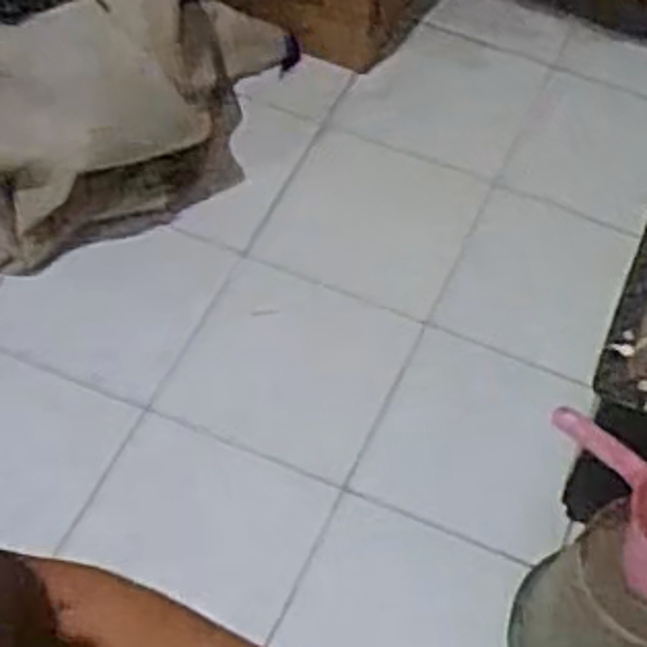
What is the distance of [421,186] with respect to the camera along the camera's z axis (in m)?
1.796

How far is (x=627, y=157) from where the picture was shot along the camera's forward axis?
5.950ft

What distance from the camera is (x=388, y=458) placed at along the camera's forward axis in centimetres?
158.0

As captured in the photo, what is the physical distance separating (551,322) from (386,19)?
58.5 cm

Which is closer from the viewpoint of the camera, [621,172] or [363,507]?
[363,507]

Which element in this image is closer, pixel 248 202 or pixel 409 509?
pixel 409 509

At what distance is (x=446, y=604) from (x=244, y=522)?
284mm

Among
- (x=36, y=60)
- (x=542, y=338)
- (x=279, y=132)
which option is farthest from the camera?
(x=279, y=132)

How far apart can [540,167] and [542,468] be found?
0.507 meters

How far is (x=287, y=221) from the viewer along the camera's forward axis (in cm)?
176.1

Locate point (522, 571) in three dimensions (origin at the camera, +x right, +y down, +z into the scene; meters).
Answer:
(0.255, 0.318, 1.498)

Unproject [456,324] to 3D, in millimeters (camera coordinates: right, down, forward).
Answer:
(188, 1, 1668)

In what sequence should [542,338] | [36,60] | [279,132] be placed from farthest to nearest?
[279,132]
[542,338]
[36,60]

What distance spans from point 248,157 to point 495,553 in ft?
2.321

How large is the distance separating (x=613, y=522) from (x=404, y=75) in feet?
2.864

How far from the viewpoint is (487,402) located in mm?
1611

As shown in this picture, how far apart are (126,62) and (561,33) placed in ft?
2.514

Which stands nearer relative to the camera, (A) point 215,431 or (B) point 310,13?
(A) point 215,431

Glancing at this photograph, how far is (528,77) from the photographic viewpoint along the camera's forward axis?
74.52 inches

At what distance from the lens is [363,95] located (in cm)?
187.9

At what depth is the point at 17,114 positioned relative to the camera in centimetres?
152.5

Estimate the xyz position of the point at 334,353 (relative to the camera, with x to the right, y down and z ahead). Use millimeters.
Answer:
(16, 42, 1658)

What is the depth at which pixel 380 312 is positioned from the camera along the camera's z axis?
1.680 metres
